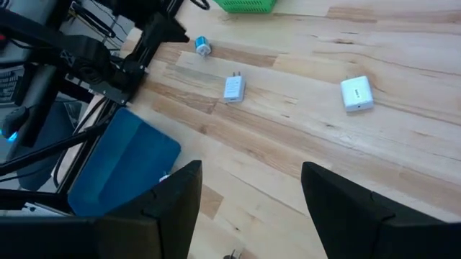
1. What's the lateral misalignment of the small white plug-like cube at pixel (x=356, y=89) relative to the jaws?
Right 18.1 centimetres.
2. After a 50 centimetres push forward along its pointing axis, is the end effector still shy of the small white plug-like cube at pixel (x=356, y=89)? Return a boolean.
False
